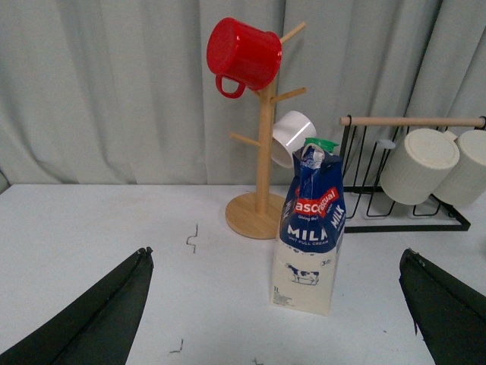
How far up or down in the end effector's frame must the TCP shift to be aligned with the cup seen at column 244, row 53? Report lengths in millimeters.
Up 29 millimeters
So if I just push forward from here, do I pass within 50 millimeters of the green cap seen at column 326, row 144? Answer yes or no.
No
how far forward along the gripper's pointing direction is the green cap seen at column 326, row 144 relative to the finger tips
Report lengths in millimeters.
204 millimeters
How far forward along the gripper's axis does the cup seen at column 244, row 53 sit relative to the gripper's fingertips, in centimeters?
30.1 centimeters
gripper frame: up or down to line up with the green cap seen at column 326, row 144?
Down
